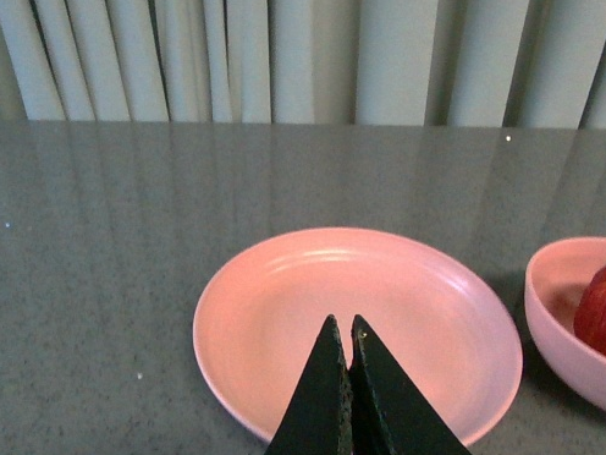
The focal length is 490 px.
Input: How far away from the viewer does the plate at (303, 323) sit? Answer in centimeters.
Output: 33.0 cm
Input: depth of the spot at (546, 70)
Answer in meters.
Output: 0.631 m
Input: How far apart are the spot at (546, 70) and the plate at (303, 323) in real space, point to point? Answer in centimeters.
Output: 51.1 cm
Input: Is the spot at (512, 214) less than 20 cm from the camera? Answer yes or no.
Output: No
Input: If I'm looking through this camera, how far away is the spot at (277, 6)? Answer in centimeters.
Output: 58.1 cm
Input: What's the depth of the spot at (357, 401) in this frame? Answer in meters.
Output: 0.081 m
